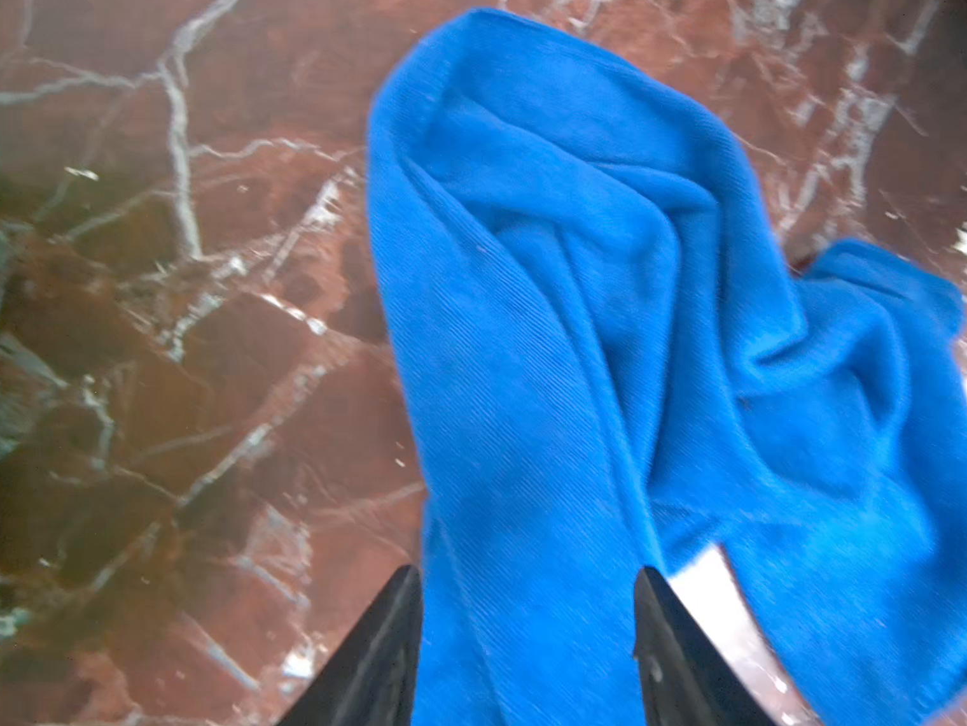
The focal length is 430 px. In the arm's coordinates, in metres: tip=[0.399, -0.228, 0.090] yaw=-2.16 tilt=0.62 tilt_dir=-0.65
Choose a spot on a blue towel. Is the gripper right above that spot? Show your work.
Blue towel: pixel (581, 299)
Where the gripper would land: (519, 542)
Gap right in the picture ~ 0.024 m
Gap up in the picture ~ 0.079 m
Picture right, in the arm's axes = (cos(yaw), sin(yaw)) = (cos(-2.16), sin(-2.16)) = (-0.556, -0.831)
Picture up, in the arm's axes = (-sin(yaw), cos(yaw)) = (0.831, -0.556)
Move = gap right * picture right + gap up * picture up = 0.024 * (-0.556, -0.831) + 0.079 * (0.831, -0.556) = (0.052, -0.064) m
New position = tip + move = (0.399, -0.228) + (0.052, -0.064) = (0.451, -0.292) m
Length of the move = sqrt(0.052**2 + (-0.064)**2) = 0.082 m
Lined up (within 0.02 m)? 0.082 >= 0.02, so no
